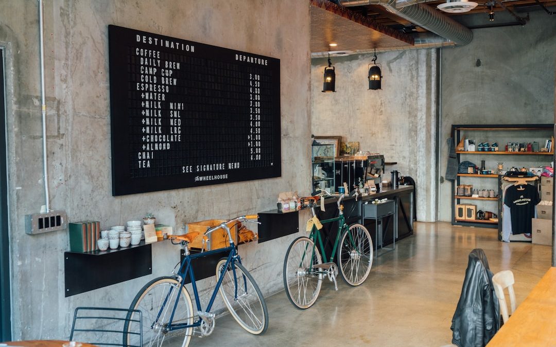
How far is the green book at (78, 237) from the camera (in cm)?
377.1
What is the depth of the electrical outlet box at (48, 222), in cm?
364.5
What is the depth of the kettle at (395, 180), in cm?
953.1
